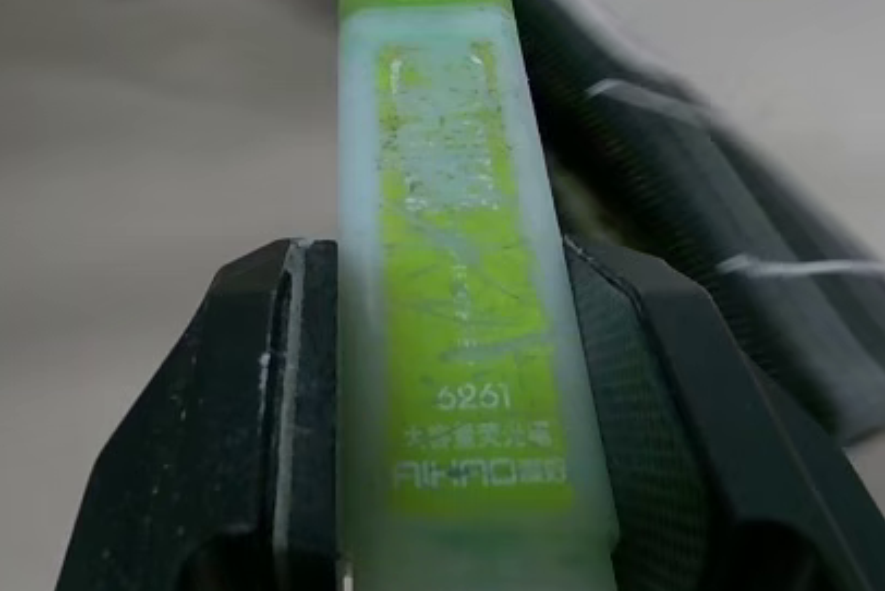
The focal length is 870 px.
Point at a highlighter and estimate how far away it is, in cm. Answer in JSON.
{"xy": [447, 288], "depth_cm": 8.4}
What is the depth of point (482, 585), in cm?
6.9
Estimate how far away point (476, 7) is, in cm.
11.4
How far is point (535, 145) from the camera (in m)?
0.10
